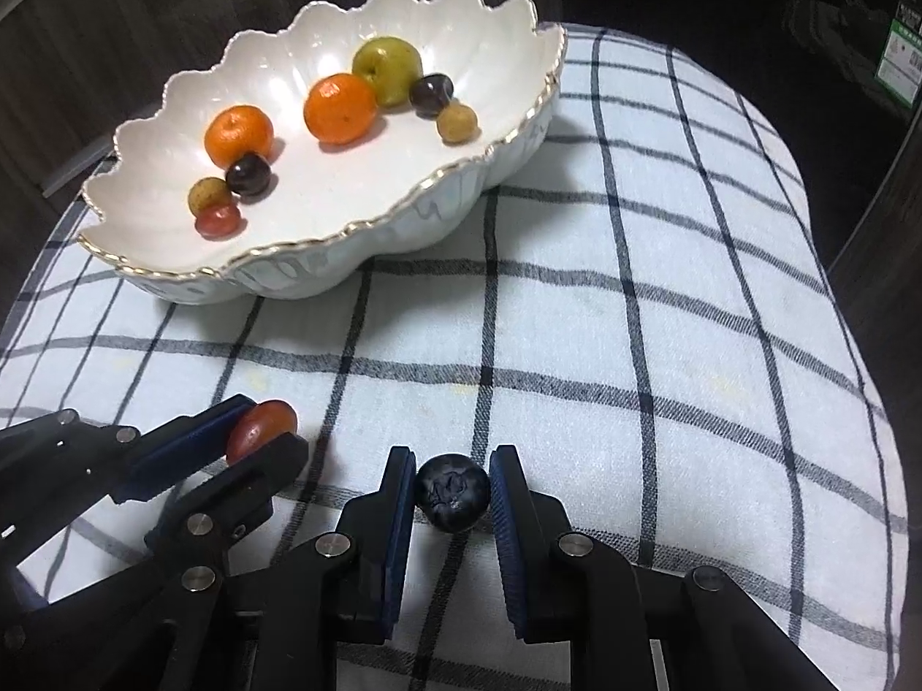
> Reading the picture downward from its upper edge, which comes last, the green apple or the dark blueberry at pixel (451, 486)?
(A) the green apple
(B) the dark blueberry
B
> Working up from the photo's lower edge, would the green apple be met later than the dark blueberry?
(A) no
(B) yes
B
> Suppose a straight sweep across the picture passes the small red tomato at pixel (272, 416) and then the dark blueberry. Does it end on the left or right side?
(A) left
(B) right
B
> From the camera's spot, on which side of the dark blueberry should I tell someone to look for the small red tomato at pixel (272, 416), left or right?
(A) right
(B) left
B
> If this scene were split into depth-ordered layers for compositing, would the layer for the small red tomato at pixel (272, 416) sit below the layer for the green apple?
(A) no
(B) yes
A
